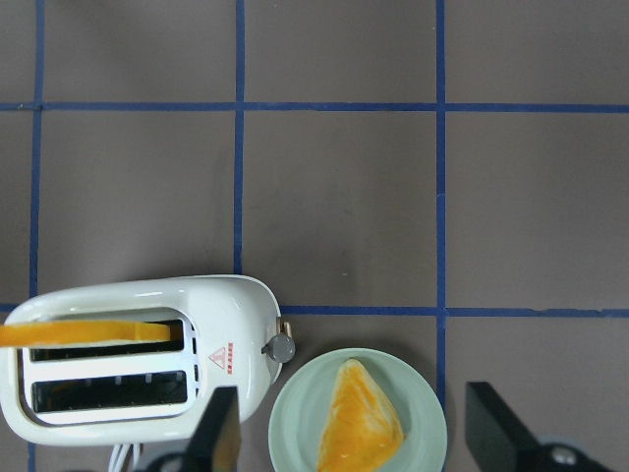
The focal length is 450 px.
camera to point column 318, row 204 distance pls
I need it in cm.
approx. 53.8 cm

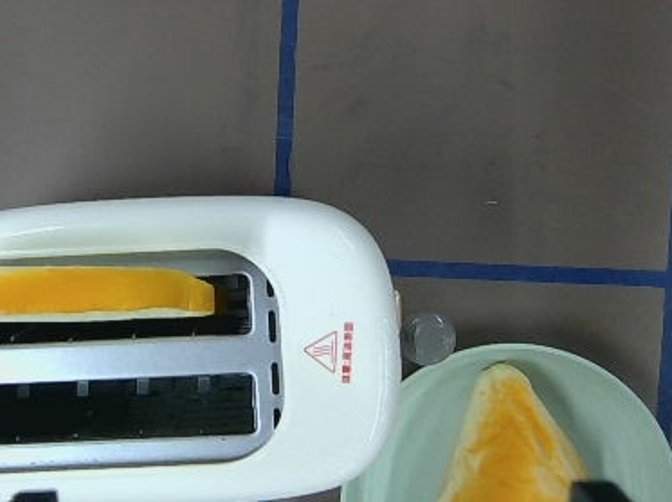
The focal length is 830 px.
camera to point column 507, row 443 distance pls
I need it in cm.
approx. 48.9 cm

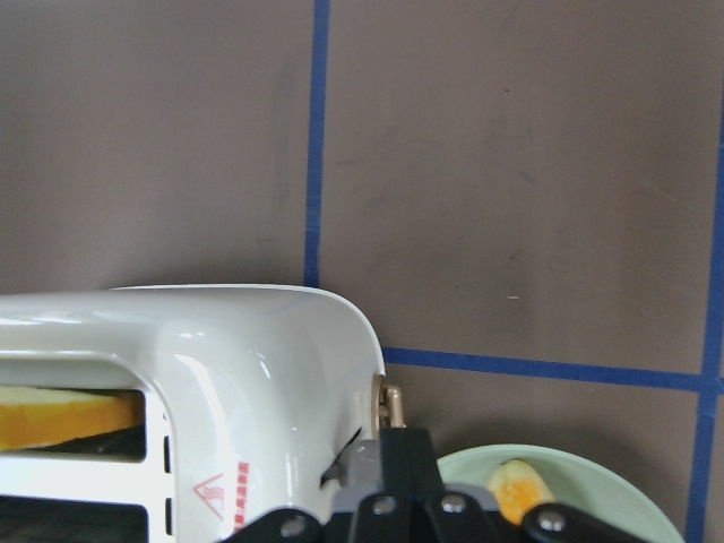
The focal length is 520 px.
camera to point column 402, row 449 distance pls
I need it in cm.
approx. 14.1 cm

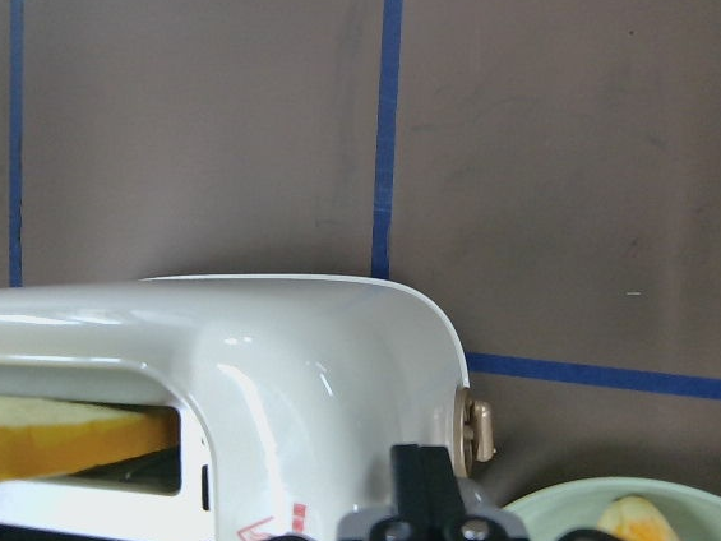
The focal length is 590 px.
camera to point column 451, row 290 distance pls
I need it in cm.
approx. 30.7 cm

